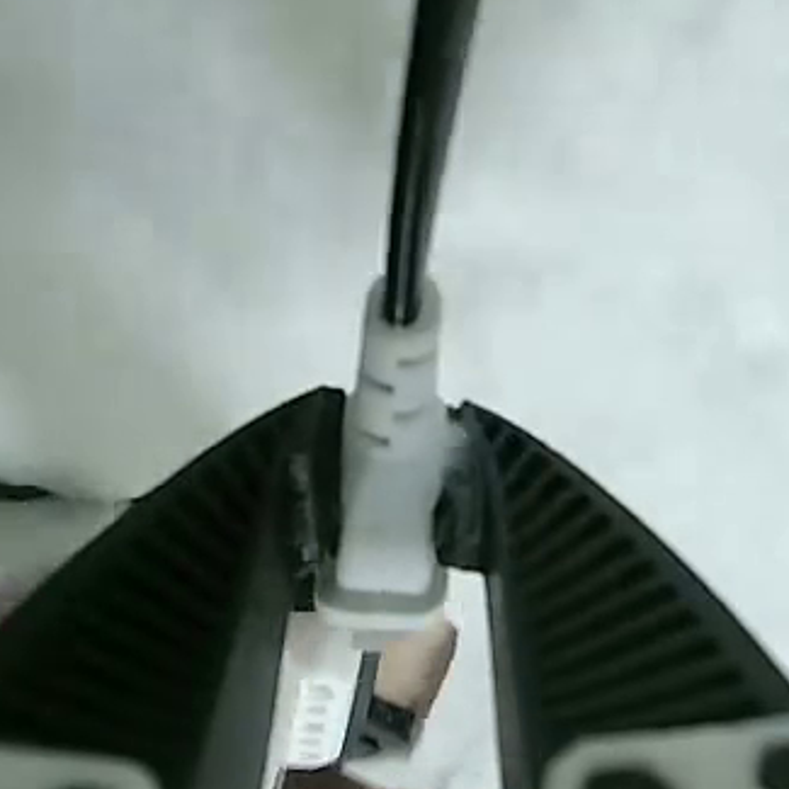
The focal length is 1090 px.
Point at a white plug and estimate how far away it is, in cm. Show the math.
Location: (384, 593)
Edges: (342, 455), (446, 470)
Span in the image = √((446 − 342)² + (470 − 455)²) = 105 px
Physical span ≈ 1.2 cm
Distance from the camera = focal length × physical span / span in the image = 1090 × 1.2 / 105 = 12.5 cm
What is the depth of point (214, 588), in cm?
9.9
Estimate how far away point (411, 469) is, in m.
0.121
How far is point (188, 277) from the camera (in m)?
0.168
